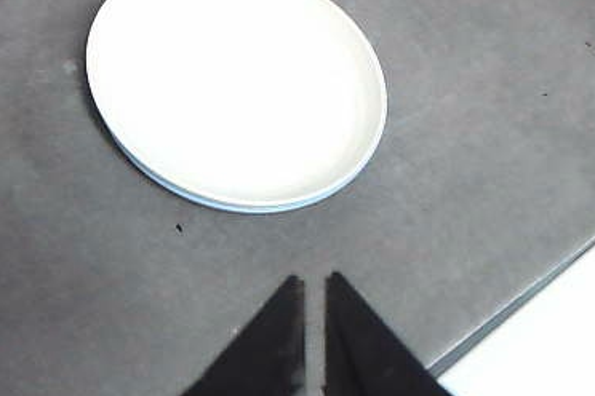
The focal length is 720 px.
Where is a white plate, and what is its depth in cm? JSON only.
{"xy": [237, 85], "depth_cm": 50.4}
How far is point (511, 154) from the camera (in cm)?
54.4
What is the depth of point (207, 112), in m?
0.49
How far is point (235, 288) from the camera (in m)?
0.44
